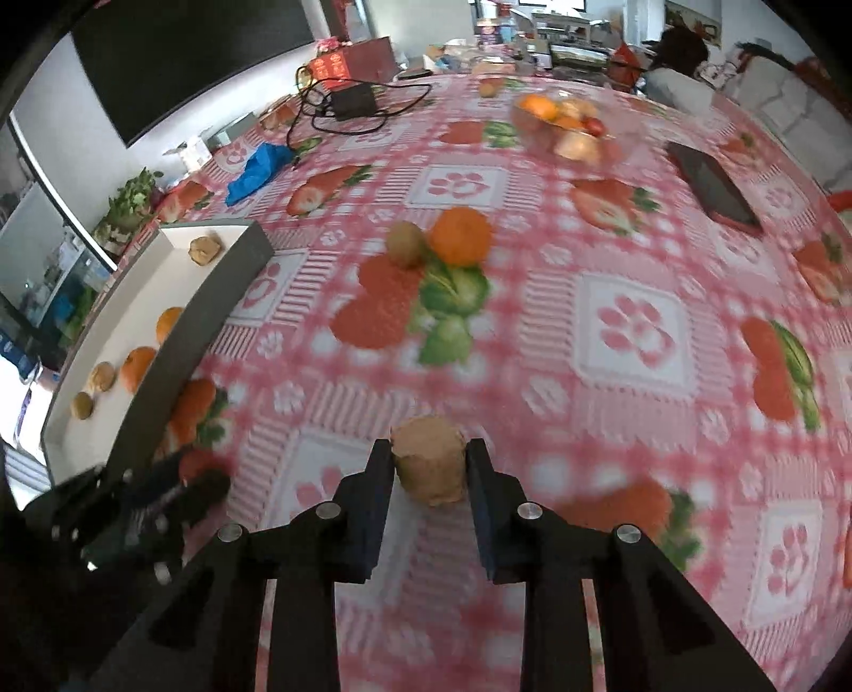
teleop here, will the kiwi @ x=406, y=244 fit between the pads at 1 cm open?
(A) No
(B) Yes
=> (A)
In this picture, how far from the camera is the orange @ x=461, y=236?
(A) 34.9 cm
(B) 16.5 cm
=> (B)
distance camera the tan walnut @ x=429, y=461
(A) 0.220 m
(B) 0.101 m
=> (B)
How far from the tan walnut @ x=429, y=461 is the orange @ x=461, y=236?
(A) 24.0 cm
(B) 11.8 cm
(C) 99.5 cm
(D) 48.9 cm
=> (B)
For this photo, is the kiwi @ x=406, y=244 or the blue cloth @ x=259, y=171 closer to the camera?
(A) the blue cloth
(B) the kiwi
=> (B)
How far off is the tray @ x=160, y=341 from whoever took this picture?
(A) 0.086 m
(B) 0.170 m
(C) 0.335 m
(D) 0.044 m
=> (B)
